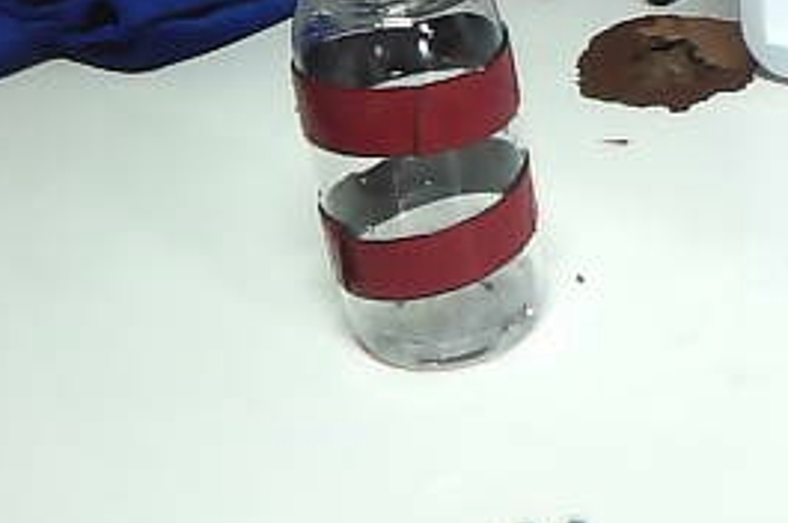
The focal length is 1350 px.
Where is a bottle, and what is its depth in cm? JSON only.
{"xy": [399, 37], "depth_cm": 35.9}
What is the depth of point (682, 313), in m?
0.416
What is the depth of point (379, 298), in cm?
39.2
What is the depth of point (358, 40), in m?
0.360
